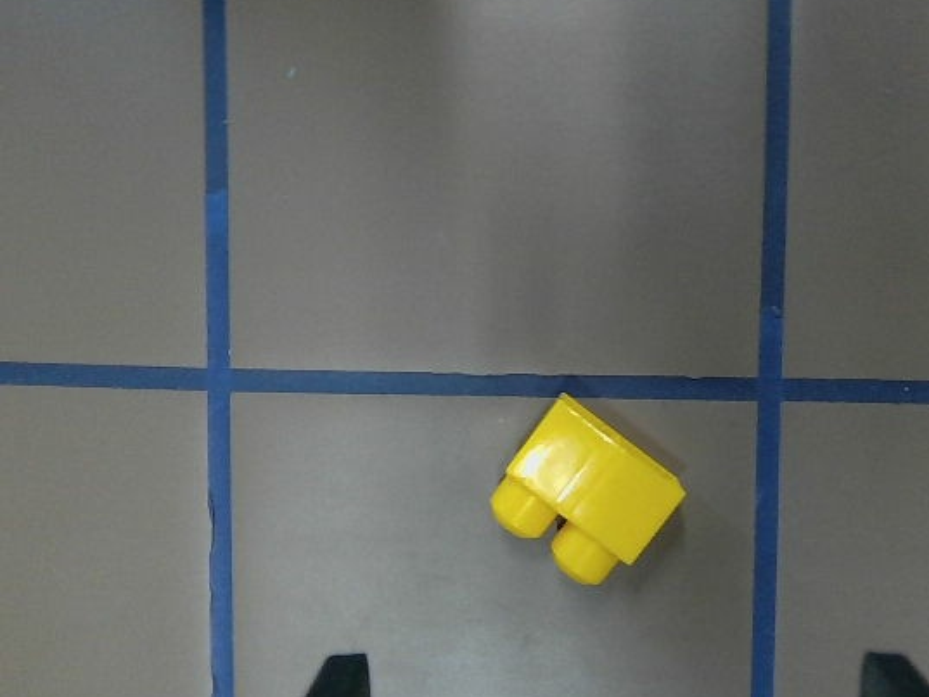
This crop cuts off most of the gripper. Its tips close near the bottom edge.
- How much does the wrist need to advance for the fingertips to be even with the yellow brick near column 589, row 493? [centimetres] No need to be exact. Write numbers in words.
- Sixteen centimetres.
